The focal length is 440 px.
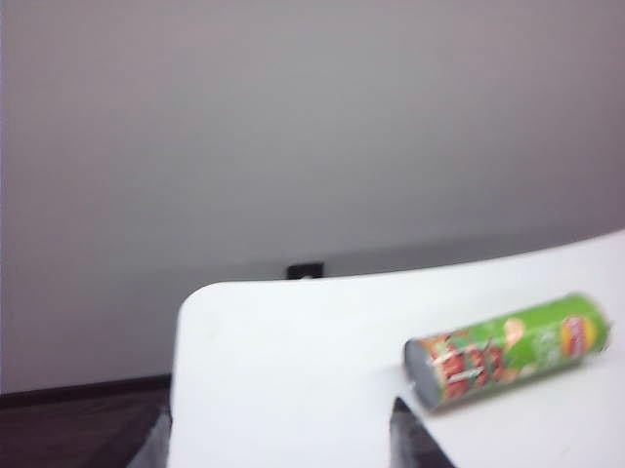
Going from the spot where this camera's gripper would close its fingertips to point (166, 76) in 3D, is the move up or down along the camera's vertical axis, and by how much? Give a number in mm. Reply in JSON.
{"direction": "up", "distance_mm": 294}

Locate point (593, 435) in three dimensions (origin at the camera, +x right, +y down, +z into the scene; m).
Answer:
(0.260, 0.191, 0.423)

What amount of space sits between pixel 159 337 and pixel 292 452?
0.81m

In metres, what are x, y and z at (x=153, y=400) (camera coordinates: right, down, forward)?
(-0.450, 0.446, 1.202)

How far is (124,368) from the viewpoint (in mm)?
1169

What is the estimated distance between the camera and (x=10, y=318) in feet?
3.27

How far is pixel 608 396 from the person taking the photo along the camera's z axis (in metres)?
0.46

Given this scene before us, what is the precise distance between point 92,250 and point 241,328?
1.810 feet

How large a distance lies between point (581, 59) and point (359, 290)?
24.71 inches

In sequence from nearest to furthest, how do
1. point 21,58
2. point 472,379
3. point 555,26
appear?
point 472,379 → point 21,58 → point 555,26

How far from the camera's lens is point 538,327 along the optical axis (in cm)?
44.7

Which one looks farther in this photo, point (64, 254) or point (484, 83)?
point (64, 254)

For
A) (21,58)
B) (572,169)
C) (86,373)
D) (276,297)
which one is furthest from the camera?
(86,373)

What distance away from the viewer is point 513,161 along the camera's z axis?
3.076 ft

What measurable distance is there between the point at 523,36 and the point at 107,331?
42.50 inches

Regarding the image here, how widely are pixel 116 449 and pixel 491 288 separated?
567mm

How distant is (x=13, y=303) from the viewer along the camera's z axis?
97.1 centimetres

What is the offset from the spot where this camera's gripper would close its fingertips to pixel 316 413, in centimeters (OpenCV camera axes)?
(0.5, 13.8, 34.1)

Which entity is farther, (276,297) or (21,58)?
(21,58)

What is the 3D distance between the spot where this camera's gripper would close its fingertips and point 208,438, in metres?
0.36

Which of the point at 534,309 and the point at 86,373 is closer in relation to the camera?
the point at 534,309

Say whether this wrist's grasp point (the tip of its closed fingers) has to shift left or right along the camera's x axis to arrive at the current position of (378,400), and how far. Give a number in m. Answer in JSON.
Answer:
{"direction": "right", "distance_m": 0.068}

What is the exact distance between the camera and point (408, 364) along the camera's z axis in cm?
46.8

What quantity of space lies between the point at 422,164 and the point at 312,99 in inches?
10.67

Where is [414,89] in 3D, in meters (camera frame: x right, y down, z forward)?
(0.168, -0.262, 0.797)

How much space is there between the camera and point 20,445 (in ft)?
3.59

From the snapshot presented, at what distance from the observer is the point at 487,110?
850 mm
